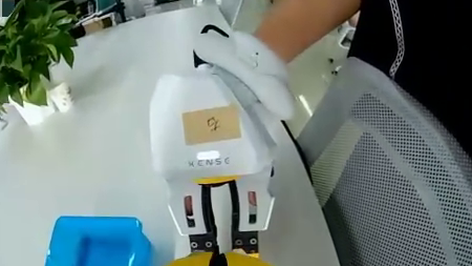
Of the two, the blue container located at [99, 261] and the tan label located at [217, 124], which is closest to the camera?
The tan label

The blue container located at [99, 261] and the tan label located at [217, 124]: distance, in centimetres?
About 24 cm

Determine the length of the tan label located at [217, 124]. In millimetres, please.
About 27 mm

